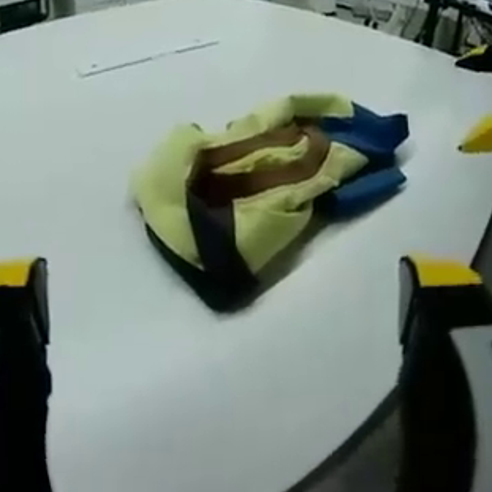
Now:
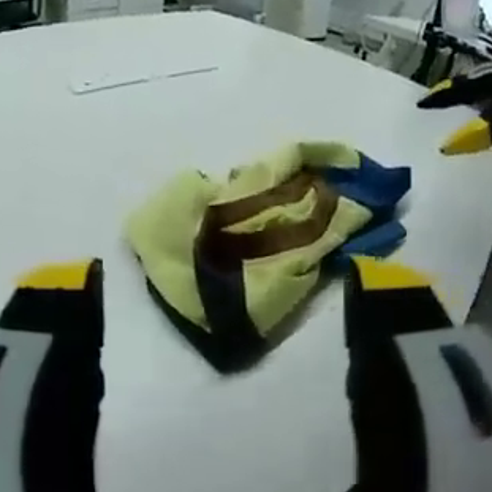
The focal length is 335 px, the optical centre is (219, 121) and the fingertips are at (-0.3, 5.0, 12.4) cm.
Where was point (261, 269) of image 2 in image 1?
[250, 206]
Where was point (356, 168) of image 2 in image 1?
[350, 117]
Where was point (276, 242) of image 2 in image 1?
[264, 181]
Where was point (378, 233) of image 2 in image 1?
[376, 178]
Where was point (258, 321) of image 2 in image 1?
[248, 258]
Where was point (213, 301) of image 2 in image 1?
[204, 240]
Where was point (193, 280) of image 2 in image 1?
[187, 221]
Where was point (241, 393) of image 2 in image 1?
[237, 332]
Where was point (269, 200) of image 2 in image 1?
[260, 144]
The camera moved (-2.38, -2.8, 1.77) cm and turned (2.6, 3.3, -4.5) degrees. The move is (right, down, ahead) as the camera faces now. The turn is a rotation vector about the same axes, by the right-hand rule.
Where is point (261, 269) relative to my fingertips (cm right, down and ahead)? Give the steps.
Same point in image 1: (250, 206)
Lens distortion: too large to triangulate
Depth by eye ≈ 20.6 cm
Right of the camera ≈ 2.8 cm
Down from the camera ≈ 9.9 cm
From the fingertips = (right, down, depth) - fingertips = (2.8, 9.9, 20.6) - (-0.3, 5.0, 12.4) = (3.1, 4.9, 8.2) cm
Would the fingertips close on that exact spot? no
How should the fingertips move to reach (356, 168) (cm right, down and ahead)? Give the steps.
Same point in image 1: (350, 117)
Lens distortion: too large to triangulate
Depth by eye ≈ 32.3 cm
Right of the camera ≈ 14.2 cm
Down from the camera ≈ 4.8 cm
From the fingertips = (right, down, depth) - fingertips = (14.2, 4.8, 32.3) - (-0.3, 5.0, 12.4) = (14.5, -0.2, 19.9) cm
Would the fingertips close on that exact spot? no
